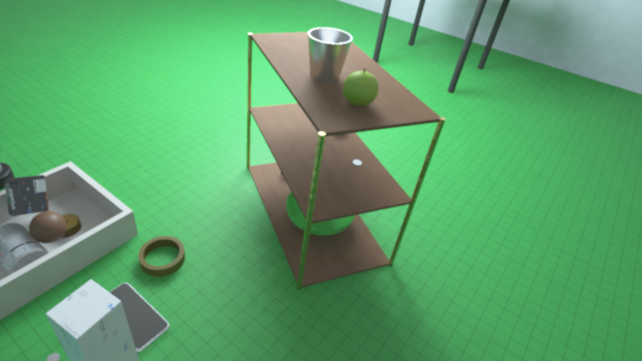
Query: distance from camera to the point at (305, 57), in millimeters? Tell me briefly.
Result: Its depth is about 851 mm.
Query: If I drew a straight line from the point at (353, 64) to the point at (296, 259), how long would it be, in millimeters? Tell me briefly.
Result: About 450 mm apart.
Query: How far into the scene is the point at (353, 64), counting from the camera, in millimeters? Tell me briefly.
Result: Approximately 850 mm.
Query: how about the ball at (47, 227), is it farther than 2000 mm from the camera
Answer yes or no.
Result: No
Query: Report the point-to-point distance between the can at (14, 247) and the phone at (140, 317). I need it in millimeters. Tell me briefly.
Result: I'd say 285 mm.
